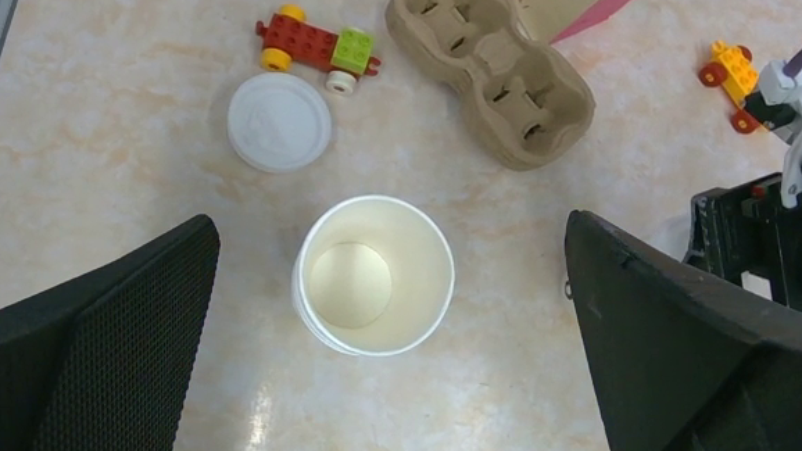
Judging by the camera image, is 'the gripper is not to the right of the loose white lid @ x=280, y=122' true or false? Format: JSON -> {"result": "false"}
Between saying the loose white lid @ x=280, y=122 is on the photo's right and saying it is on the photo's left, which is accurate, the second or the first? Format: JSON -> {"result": "the second"}
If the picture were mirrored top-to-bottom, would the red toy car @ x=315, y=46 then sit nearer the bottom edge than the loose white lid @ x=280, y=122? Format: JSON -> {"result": "yes"}
